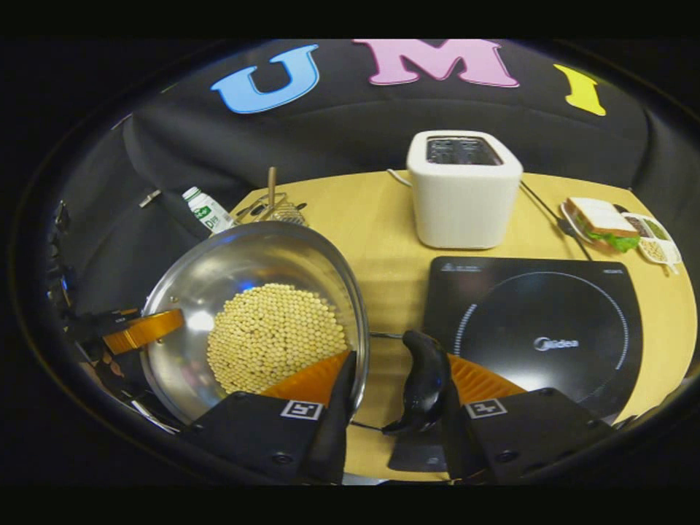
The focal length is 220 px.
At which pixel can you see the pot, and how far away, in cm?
[243,262], 23.2 cm

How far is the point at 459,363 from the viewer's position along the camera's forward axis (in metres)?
0.10

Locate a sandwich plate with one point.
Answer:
(604, 223)

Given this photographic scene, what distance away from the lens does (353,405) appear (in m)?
0.09

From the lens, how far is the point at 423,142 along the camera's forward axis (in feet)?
0.79

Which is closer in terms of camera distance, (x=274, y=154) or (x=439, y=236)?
(x=439, y=236)

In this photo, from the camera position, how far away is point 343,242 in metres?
0.38

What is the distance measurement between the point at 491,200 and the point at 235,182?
86.6 cm

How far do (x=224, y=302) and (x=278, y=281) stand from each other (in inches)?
3.38

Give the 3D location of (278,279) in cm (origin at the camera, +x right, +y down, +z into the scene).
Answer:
(-8.0, 2.0, 23.2)

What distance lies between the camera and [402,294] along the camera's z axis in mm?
278

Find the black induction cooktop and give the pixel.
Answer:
[542, 328]

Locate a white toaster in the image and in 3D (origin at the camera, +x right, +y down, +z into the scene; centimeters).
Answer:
(462,190), at (10.9, -8.6, 19.1)

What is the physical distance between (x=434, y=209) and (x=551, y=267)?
16.6 centimetres

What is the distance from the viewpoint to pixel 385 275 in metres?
0.31

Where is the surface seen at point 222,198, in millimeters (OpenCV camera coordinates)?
(-552, -310, 750)

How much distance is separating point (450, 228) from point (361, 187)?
0.29 m

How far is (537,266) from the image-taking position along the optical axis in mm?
185

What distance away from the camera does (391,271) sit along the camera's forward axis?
30.8 cm
